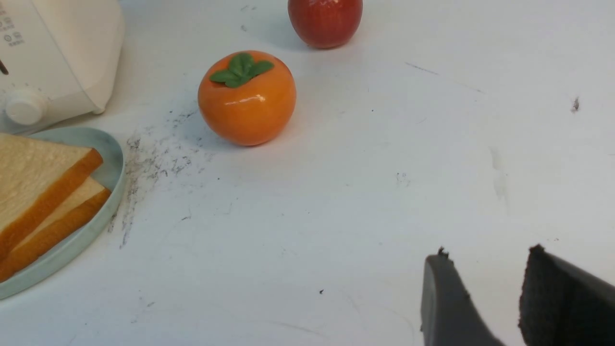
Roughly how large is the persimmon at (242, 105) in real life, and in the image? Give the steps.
Physical span ≈ 8.3 cm
Endpoints: (226, 138), (268, 53)
Apparent span = √((268 - 226)² + (138 - 53)²) = 95 px
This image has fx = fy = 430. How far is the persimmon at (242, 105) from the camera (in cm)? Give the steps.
Depth = focal length × physical span / apparent span = 430 × 8.3 / 95 = 37.6 cm
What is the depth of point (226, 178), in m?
0.365
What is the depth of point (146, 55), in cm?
57.9
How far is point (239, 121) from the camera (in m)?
0.354
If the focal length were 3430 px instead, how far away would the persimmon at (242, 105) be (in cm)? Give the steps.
Depth = focal length × physical span / apparent span = 3430 × 8.3 / 95 = 299.7 cm
